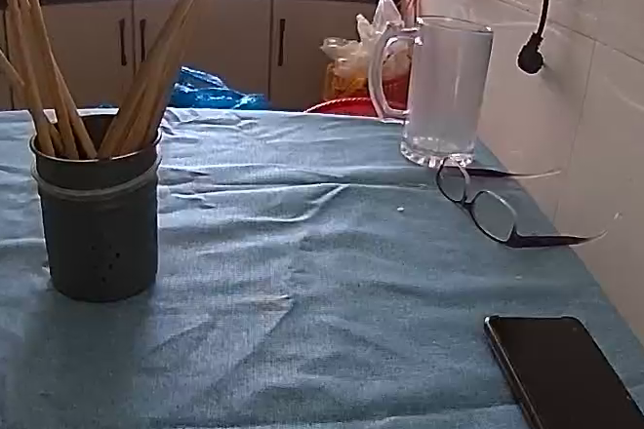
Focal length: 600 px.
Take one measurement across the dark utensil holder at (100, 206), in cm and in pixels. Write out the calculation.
True span: about 7.2 cm
Opposite edges: (43, 220), (156, 220)
Apparent span = 156 - 43 = 113 px
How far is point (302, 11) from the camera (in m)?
1.463
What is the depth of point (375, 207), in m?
0.512
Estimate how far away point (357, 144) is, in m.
0.638
